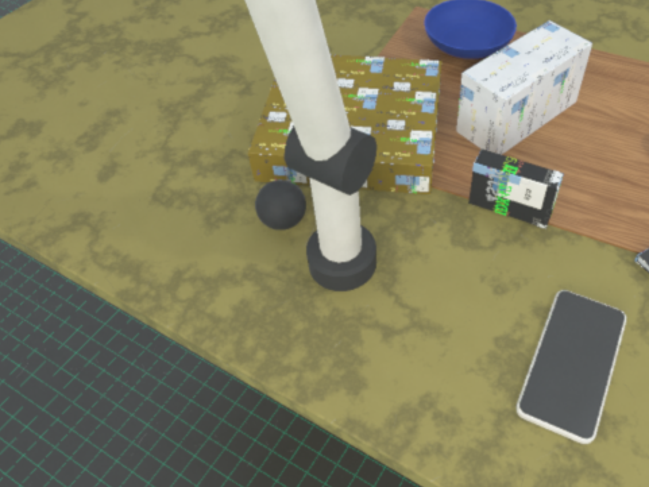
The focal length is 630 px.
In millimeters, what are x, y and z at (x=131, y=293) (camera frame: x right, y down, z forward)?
(-201, 51, 698)

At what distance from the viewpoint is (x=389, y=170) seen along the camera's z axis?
0.723m

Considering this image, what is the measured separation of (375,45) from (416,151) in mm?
293

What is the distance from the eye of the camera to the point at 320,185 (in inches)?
22.40

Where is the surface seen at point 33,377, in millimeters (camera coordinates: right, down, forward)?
(-676, 310, 1583)

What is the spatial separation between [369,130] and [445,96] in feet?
0.546

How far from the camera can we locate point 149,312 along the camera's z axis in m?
0.681

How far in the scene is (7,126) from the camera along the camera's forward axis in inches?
34.81

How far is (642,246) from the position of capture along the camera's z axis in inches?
26.41

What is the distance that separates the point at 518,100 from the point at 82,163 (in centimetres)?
54.3

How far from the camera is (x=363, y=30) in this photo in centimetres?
96.6

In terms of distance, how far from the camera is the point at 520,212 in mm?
698

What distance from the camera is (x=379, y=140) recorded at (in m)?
0.737

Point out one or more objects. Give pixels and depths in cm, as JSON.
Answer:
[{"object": "phone", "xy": [572, 367], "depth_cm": 58.8}, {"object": "ball", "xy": [281, 204], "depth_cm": 69.1}, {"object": "box", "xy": [514, 188], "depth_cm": 67.4}]
